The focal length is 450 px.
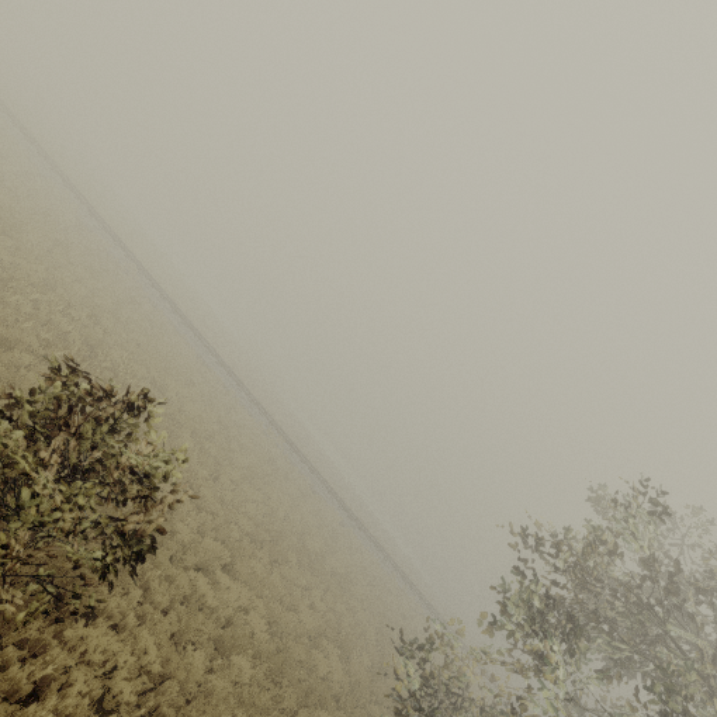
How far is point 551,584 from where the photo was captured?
9343 mm

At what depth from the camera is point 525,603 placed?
8611 millimetres

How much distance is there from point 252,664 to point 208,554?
2.63 m

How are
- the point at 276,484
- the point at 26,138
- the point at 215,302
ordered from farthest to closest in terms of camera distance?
the point at 215,302, the point at 26,138, the point at 276,484

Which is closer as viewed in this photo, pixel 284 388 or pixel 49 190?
pixel 49 190

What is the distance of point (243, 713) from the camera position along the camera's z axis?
26.9 feet

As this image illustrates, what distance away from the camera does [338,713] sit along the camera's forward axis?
10.9 m

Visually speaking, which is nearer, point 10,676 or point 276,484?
point 10,676

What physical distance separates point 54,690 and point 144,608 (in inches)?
103

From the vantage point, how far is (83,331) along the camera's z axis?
13303mm

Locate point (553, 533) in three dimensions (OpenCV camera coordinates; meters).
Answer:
(4.87, 4.43, 11.43)

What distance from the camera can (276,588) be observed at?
42.0 ft

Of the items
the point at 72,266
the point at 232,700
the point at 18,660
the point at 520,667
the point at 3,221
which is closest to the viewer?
the point at 18,660

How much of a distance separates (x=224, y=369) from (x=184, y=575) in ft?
71.1

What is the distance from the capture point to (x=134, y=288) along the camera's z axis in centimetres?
2500

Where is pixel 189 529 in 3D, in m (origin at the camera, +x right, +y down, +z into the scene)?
(-4.07, 4.10, 10.55)

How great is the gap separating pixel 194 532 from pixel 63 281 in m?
9.63

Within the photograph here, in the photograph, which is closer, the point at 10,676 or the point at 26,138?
the point at 10,676

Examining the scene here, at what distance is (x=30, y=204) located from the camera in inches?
731

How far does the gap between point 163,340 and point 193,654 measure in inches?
635

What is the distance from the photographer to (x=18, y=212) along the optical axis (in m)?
16.9

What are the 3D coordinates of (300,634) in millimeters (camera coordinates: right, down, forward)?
(-1634, 7607, 12182)

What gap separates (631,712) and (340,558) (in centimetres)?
1526
